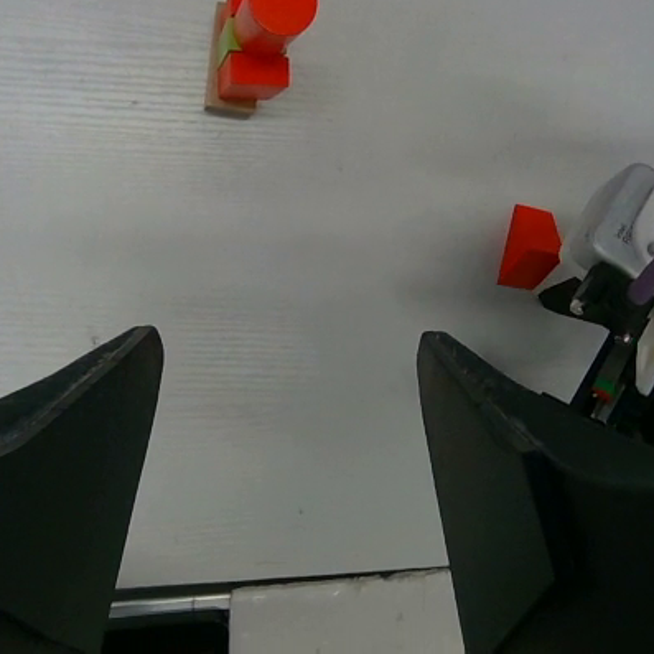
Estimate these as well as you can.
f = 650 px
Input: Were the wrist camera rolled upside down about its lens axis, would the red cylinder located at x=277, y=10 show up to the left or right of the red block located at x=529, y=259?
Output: right
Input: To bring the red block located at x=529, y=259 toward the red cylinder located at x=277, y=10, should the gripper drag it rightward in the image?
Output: no
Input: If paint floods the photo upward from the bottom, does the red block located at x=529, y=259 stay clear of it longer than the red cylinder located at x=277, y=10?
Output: no
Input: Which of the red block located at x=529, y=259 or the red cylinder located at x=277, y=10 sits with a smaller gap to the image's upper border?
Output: the red cylinder
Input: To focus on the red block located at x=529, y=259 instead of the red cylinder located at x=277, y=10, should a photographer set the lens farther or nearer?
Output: farther
